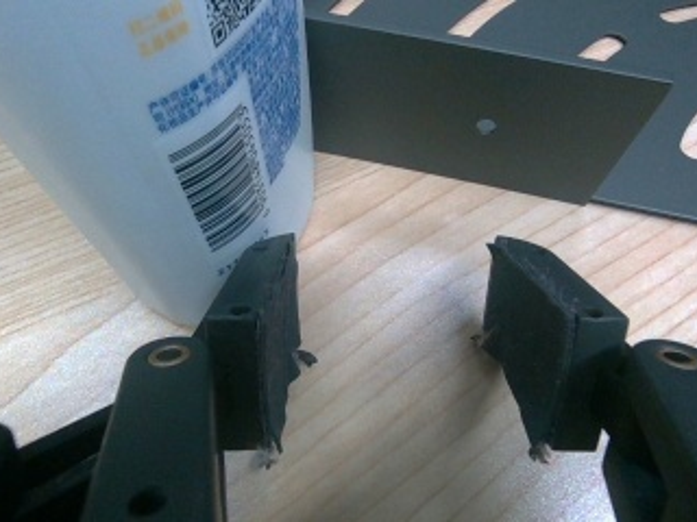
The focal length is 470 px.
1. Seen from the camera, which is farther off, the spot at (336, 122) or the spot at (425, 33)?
The spot at (336, 122).
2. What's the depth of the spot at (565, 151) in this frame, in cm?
11.2 cm.
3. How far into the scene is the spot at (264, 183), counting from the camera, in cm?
8.7 cm.
